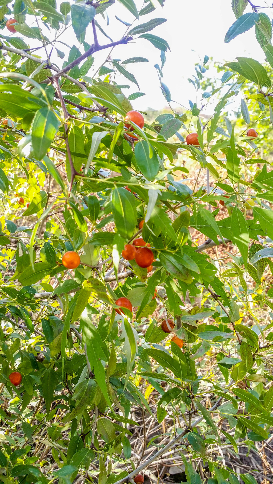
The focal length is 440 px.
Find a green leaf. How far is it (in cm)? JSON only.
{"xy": [240, 233], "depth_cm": 46.0}
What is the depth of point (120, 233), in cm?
39.3
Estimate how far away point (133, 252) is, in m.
0.476
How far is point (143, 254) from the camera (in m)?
0.457
